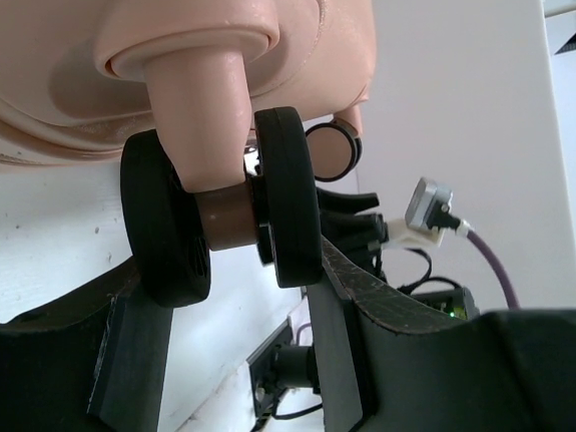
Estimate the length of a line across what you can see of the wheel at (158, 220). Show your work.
Actual span ~ 1.9 cm
Opposite edges: (127, 229), (197, 210)
Span in the image = sqrt((197 - 127)**2 + (229 - 210)**2) = 73 px
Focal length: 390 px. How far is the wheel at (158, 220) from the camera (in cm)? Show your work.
Distance from the camera = focal length * actual span / span in the image = 390 * 1.9 / 73 = 10.2 cm
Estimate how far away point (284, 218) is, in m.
0.102
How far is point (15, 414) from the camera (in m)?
0.070
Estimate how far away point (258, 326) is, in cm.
61.5
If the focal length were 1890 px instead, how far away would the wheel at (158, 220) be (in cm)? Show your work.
Distance from the camera = focal length * actual span / span in the image = 1890 * 1.9 / 73 = 49.2 cm
